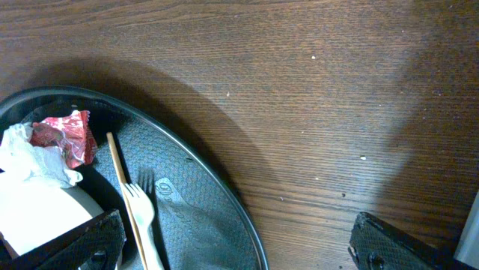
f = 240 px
Measured from the fingertips, the fork is nineteen centimetres away.
Given the white tissue and the chopstick, the closer one to the gripper is the chopstick.
